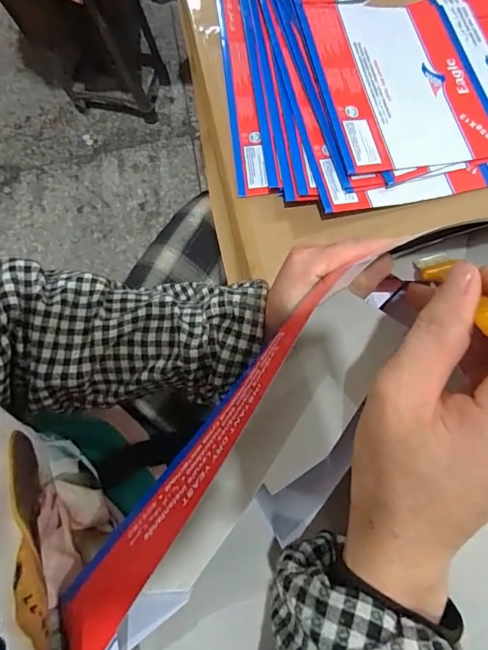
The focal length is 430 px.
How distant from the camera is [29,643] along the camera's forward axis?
20.1cm

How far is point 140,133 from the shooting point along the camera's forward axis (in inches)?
55.35

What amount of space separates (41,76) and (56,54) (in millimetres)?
105

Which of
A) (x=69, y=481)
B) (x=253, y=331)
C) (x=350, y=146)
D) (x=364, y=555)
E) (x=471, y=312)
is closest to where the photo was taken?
(x=471, y=312)

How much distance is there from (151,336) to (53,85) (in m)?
1.552

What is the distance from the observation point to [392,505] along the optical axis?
159 mm

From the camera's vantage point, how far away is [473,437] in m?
0.140

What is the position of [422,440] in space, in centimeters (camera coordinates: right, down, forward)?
(6.4, 4.0, 15.1)

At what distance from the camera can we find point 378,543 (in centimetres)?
16.7

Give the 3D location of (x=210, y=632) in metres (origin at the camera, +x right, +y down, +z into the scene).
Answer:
(-0.013, 0.147, 0.232)

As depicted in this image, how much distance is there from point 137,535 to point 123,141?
140.2 centimetres

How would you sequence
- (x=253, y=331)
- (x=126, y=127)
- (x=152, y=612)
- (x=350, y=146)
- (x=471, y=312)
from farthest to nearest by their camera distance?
(x=126, y=127) → (x=350, y=146) → (x=253, y=331) → (x=152, y=612) → (x=471, y=312)

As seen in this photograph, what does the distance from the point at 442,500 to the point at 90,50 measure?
67.83 inches

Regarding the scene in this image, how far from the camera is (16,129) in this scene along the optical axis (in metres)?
1.493

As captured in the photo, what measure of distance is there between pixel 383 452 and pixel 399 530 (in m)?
0.028

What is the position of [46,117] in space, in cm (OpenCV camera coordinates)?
(-64.8, -70.9, 147.8)

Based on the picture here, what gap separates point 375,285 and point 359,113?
11.50 inches

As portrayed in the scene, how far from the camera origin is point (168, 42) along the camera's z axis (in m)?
1.485

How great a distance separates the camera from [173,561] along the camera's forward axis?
24.2 centimetres

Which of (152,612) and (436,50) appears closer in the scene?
(152,612)

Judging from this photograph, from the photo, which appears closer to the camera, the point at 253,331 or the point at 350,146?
the point at 253,331

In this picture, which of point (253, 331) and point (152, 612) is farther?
point (253, 331)

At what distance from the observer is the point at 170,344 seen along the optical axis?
313mm
